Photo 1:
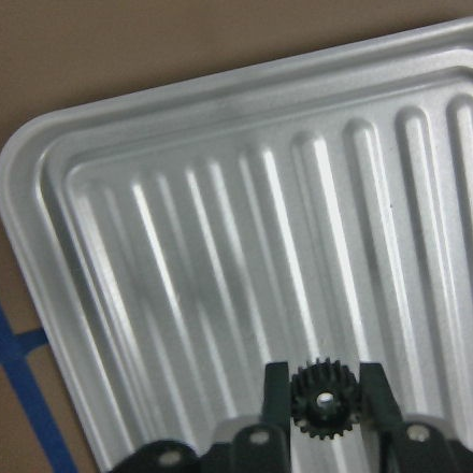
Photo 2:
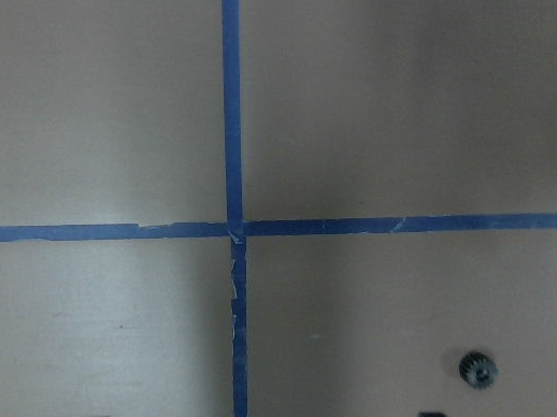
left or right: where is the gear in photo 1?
Right.
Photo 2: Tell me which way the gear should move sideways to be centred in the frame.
Left.
